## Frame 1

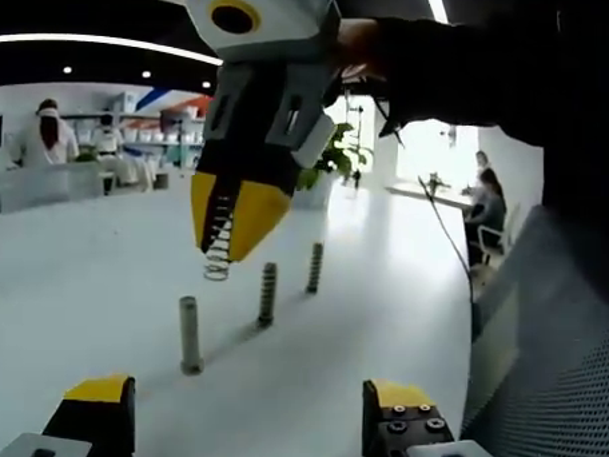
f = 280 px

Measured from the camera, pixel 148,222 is 58.6 centimeters away.
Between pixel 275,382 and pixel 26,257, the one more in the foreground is pixel 275,382.
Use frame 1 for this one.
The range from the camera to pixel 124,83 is 353.3 centimeters.
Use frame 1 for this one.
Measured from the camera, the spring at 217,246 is 16.0 centimeters away.
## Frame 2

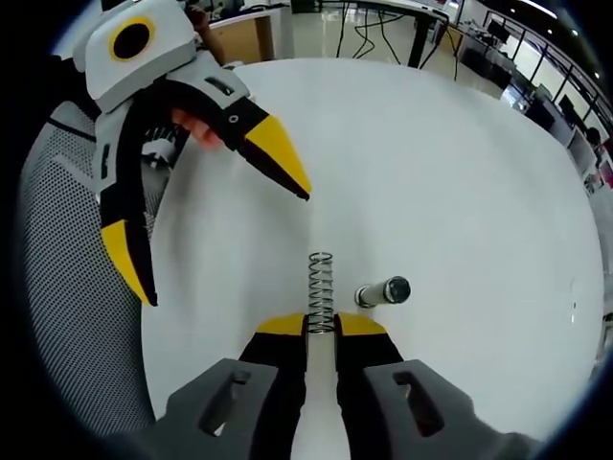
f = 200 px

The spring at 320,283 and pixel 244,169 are 11.9 centimeters apart.
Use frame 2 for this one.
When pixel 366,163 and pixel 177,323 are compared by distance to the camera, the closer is pixel 177,323.
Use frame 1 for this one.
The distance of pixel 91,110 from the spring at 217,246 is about 497.9 centimeters.
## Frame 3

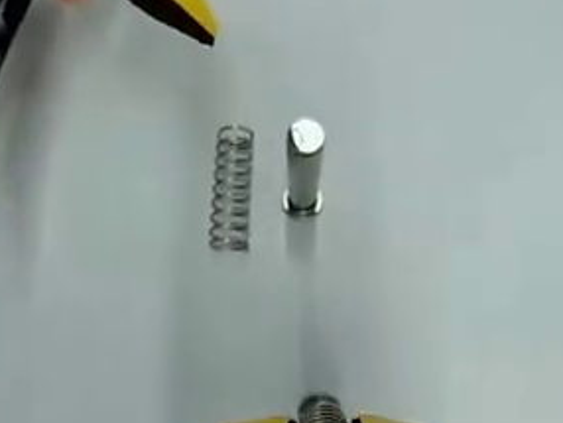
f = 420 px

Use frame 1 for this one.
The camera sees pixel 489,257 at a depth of 288.6 centimeters.
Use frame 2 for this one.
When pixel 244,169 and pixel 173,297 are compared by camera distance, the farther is pixel 244,169.
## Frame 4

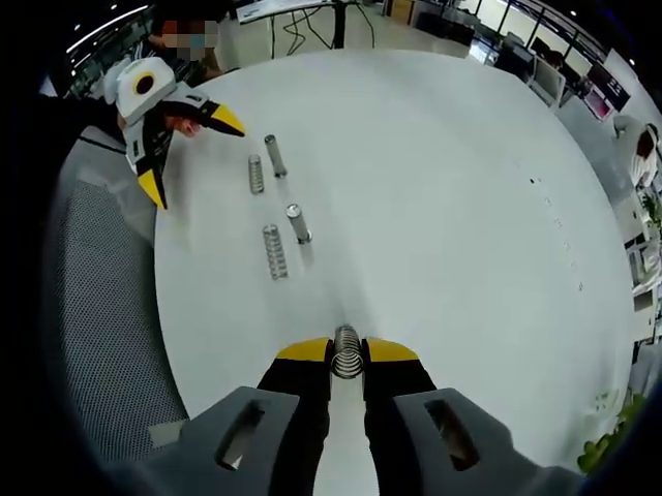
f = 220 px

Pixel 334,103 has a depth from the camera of 29.5 centimeters.
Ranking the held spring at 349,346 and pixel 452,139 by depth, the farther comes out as pixel 452,139.
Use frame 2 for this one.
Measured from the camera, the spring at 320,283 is 12.7 centimeters away.
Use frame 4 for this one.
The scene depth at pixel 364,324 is 18.6 centimeters.
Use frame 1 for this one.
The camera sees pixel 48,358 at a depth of 13.3 centimeters.
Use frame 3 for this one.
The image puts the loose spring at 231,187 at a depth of 17.6 centimeters.
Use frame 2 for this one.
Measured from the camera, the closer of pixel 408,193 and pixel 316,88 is pixel 408,193.
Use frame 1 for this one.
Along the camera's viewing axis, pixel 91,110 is 332.4 centimeters out.
